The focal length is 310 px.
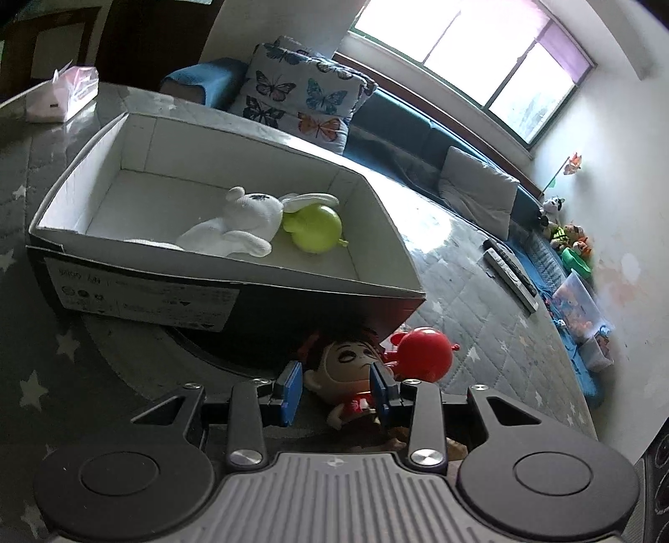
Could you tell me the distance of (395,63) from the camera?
1.92 metres

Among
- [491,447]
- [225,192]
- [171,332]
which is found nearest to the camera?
[491,447]

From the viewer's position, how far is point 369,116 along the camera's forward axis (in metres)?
1.63

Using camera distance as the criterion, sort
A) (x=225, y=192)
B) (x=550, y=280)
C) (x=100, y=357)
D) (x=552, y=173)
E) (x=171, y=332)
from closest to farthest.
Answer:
(x=100, y=357), (x=171, y=332), (x=225, y=192), (x=550, y=280), (x=552, y=173)

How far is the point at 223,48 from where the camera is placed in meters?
1.36

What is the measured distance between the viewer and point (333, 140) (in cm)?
141.9

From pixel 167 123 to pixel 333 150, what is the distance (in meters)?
1.32

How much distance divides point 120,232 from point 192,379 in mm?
144

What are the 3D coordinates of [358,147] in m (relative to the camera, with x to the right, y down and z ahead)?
(0.123, -0.859, 1.682)

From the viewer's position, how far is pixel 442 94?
6.816ft

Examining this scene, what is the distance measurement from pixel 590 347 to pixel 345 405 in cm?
192.2

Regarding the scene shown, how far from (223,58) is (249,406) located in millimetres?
1859

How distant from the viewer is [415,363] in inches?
9.61

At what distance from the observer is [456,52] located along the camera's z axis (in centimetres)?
191.7

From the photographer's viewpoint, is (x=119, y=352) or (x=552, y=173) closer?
(x=119, y=352)

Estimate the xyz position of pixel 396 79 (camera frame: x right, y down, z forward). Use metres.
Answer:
(0.466, -1.693, 2.004)

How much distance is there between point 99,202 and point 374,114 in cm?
176.9

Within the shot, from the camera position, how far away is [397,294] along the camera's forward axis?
22.8 cm

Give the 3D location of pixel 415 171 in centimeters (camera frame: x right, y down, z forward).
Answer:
(49.4, -77.1, 180.8)

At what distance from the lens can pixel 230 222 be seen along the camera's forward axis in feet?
0.75

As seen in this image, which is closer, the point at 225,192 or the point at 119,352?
the point at 119,352

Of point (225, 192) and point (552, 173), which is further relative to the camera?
point (552, 173)

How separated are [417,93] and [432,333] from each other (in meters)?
2.52
